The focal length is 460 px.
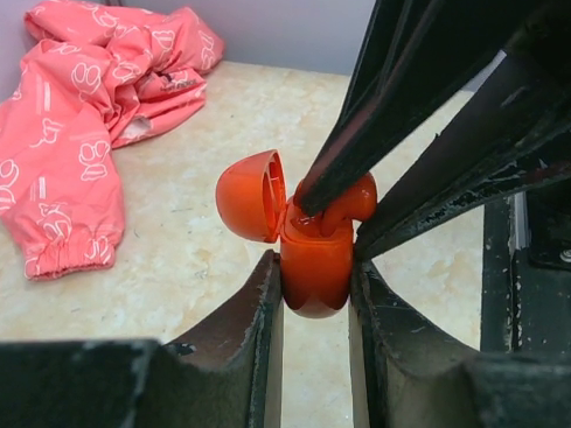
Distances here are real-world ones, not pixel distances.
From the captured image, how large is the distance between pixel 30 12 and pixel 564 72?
0.806 m

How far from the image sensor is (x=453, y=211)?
0.113 meters

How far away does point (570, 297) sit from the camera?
404 mm

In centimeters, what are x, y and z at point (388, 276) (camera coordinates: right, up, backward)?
(10.0, -6.1, -44.1)

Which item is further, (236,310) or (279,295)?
(279,295)

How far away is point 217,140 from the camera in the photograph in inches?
24.64

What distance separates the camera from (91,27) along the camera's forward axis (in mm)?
716

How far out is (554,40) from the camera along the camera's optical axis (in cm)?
10.4

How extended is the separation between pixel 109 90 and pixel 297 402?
1.526ft

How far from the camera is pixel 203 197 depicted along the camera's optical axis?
1.778ft

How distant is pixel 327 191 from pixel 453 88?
4.1 cm

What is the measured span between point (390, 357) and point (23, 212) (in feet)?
1.671

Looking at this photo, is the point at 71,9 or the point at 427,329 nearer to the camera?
the point at 427,329

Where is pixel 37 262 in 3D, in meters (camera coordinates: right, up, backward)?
(-0.238, -0.047, -0.454)

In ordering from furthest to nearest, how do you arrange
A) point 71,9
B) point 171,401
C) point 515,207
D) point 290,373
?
point 71,9
point 515,207
point 290,373
point 171,401

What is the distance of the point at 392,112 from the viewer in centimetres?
9.9

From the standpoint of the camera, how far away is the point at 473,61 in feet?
0.283

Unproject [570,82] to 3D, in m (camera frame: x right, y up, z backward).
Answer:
(0.058, 0.027, -0.088)

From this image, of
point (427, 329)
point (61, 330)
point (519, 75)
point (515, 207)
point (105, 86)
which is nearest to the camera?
point (427, 329)

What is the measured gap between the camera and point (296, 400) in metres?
0.359

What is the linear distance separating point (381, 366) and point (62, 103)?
0.634 m

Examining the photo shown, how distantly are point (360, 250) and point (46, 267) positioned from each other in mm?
408

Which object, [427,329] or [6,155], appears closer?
[427,329]
